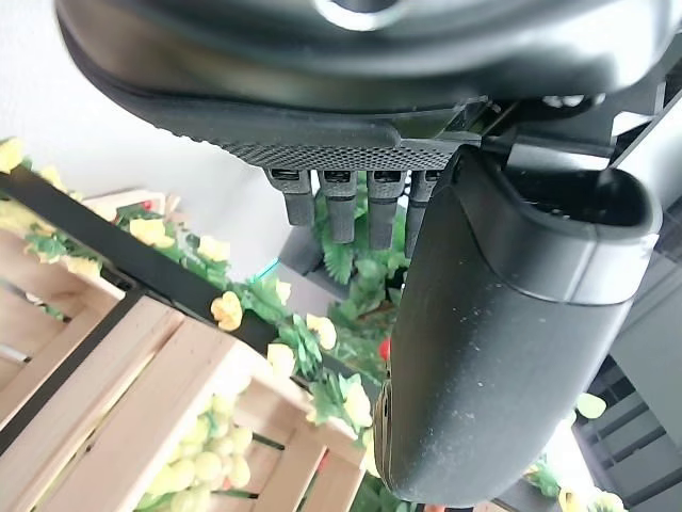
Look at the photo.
[request] Not the pixel distance, the real one: how far is pixel 448,318 from pixel 342,202? Reply in plain English.
[reply] They're about 0.11m apart.
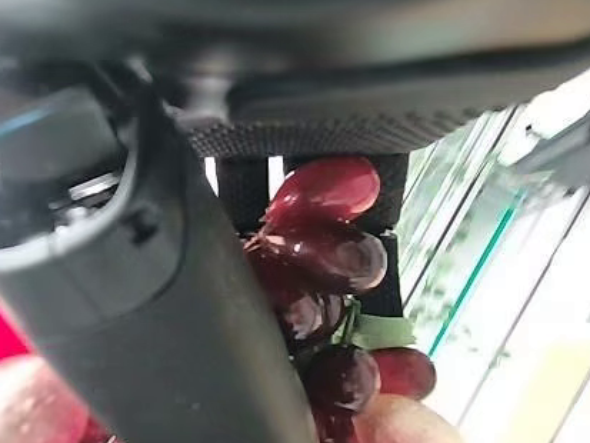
[request] Not the pixel distance, the real one: how far is pixel 343,139 from pixel 377,117? Reply in plain English.
[reply] They're about 0.02m apart.
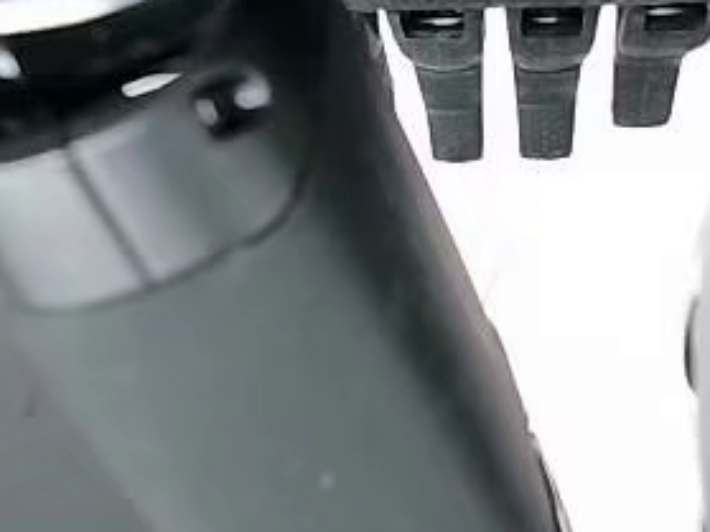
[request] Not the pixel distance, the real one: how far is pixel 232,525 from pixel 449,281? Reply in plain English.
[reply] They're about 0.03m apart.
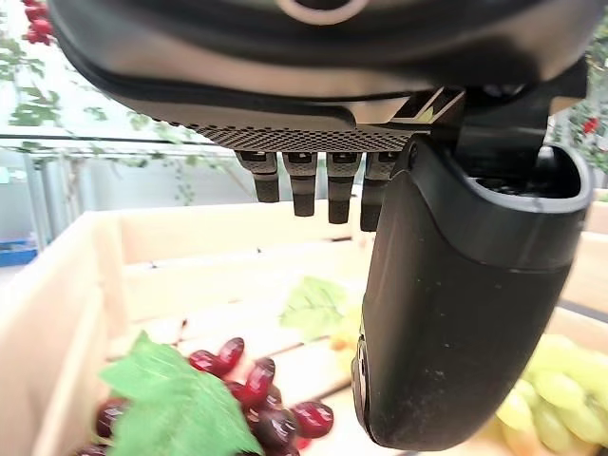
[request] Not the pixel distance, the real one: how far is pixel 397,205 from pixel 287,332? Reply in plain English.
[reply] They're about 0.24m apart.
